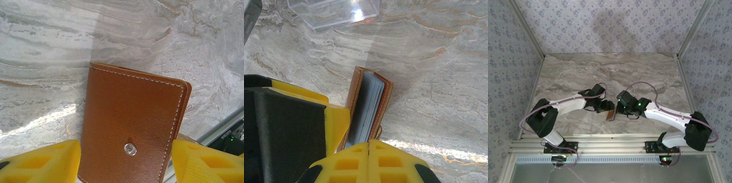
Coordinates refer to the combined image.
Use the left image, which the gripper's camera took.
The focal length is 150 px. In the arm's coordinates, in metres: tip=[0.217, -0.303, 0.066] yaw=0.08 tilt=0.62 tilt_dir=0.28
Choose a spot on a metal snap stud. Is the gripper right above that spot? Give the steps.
Metal snap stud: pixel (130, 149)
Spot straight below the gripper: (108, 131)
Error right in the picture ≈ 0.010 m
Error up in the picture ≈ -0.011 m
Picture right, in the arm's axes = (cos(yaw), sin(yaw)) = (cos(0.08), sin(0.08)) = (0.997, 0.080)
Picture up, in the arm's axes = (-sin(yaw), cos(yaw)) = (-0.080, 0.997)
Move = error right × picture right + error up × picture up = 0.010 × (0.997, 0.080) + (-0.011) × (-0.080, 0.997) = (0.011, -0.010) m
New position = tip + move = (0.217, -0.303) + (0.011, -0.010) = (0.228, -0.313) m
Length of the move = √(0.011² + (-0.010)²) = 0.015 m
Lined up (within 0.02 m)? 0.015 < 0.02, so yes
